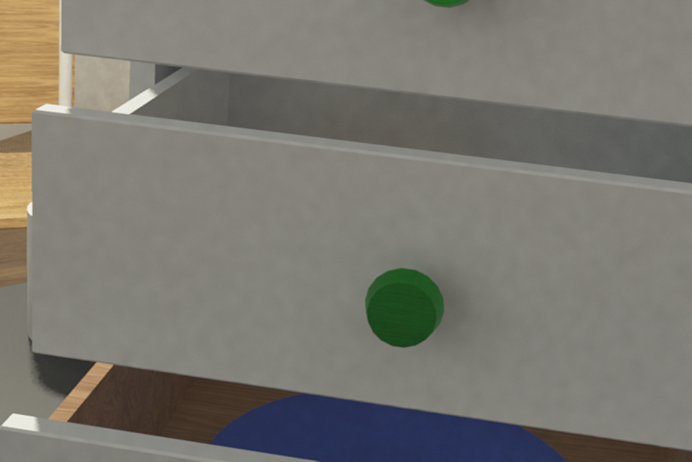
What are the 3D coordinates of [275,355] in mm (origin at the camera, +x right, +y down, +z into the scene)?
(-27, 47, 449)

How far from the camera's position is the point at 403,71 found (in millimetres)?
436

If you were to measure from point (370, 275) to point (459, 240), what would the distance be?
0.035 m

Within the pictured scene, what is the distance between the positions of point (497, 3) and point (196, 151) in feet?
0.393

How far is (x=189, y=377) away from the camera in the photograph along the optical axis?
687 millimetres

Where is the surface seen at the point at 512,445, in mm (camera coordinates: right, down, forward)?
(89, 115, 635)

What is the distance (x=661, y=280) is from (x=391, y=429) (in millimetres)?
266

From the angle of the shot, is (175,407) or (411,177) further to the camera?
(175,407)

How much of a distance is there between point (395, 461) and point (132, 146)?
0.266 meters

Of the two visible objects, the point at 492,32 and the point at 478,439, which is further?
the point at 478,439

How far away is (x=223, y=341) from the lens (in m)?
0.451

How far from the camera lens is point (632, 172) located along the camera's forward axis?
0.668 metres

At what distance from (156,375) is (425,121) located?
0.684 ft

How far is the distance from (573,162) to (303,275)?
0.920 ft

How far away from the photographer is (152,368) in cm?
45.9

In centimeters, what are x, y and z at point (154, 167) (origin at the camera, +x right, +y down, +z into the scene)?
(-7.0, -2.3, 43.3)

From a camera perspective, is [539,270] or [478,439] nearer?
[539,270]

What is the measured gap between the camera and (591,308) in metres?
0.424

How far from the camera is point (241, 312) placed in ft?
1.462

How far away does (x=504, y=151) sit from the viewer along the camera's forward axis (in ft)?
2.217

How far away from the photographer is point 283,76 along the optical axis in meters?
0.444
